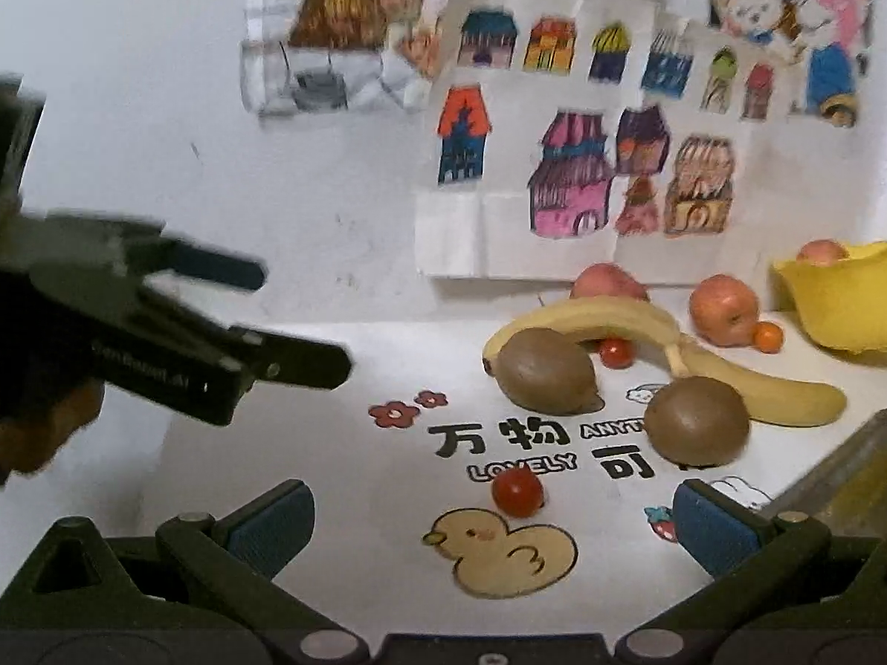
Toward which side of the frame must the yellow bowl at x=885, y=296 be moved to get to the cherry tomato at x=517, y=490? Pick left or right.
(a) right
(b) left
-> b
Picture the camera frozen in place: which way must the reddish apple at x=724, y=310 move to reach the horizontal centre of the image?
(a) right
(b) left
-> b
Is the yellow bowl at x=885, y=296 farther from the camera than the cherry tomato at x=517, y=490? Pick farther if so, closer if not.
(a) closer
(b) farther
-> b
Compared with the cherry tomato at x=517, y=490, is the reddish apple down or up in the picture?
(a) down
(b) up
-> b
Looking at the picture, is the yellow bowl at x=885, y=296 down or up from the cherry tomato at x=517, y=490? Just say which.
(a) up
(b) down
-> a
